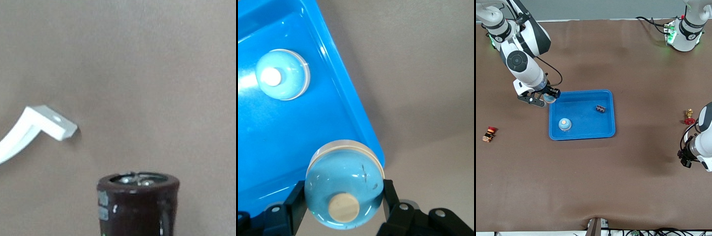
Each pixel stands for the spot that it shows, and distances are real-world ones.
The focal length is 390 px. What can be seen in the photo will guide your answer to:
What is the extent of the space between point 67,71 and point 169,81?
0.06 metres

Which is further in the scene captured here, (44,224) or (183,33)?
(44,224)

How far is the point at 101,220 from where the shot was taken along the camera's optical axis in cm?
13.3

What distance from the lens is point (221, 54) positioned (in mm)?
228

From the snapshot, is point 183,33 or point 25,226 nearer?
point 183,33

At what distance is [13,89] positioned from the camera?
252 mm

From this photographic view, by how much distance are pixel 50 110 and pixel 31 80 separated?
21 millimetres

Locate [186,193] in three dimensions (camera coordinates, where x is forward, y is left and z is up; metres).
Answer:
(0.241, -0.043, -0.047)

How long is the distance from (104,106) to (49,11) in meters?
0.07

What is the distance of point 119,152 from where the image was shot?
245 mm

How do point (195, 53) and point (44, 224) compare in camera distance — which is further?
point (44, 224)

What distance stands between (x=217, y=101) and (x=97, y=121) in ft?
0.24

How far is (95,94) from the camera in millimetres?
244

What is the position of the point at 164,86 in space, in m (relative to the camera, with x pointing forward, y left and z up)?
(0.236, -0.028, 0.019)

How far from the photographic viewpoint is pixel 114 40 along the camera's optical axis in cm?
23.8

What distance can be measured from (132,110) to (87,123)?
1.13 inches

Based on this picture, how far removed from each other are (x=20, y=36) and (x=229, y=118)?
0.14m

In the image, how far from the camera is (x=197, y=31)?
22.9 centimetres

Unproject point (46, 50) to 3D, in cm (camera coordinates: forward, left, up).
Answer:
(24.5, 4.2, 4.1)

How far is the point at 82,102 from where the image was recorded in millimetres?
245

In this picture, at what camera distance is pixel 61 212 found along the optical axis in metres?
0.26
